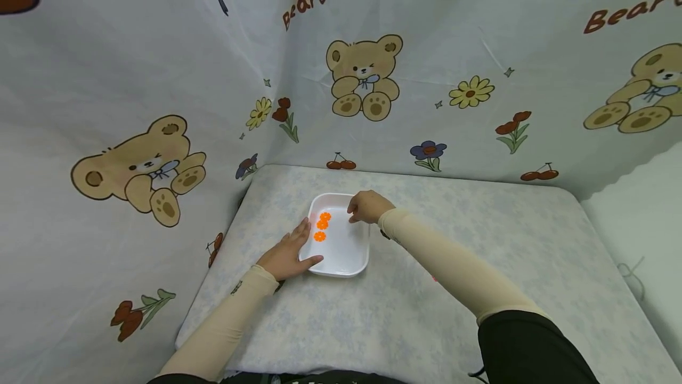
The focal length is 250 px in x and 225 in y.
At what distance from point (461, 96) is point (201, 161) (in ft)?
1.889

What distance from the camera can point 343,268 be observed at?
58.3cm

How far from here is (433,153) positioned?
2.414ft

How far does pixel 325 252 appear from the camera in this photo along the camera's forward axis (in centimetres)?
63.2

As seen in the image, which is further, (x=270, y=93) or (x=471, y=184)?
(x=471, y=184)

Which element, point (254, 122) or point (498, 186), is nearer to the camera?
point (254, 122)

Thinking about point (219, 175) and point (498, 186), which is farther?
point (498, 186)

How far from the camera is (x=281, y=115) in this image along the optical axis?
714 millimetres

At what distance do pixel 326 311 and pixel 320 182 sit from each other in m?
0.423

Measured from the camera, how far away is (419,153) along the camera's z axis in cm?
73.8

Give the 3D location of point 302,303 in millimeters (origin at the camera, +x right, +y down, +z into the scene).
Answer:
(-80, 281, 571)

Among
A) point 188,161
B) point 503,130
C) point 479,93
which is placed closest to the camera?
point 188,161

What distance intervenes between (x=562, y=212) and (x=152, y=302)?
3.334 ft

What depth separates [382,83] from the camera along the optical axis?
0.591 metres

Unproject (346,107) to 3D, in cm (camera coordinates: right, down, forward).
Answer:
(2.2, -24.7, 65.8)

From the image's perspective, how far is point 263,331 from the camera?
0.535 m

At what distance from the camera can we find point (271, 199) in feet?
2.536

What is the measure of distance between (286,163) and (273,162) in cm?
4.5

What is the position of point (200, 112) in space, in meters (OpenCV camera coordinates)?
(-0.219, -0.140, 0.398)

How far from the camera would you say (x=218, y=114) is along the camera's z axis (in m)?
0.439

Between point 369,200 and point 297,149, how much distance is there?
36.6cm

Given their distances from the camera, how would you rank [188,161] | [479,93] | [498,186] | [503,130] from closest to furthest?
[188,161]
[479,93]
[503,130]
[498,186]

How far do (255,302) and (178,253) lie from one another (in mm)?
184
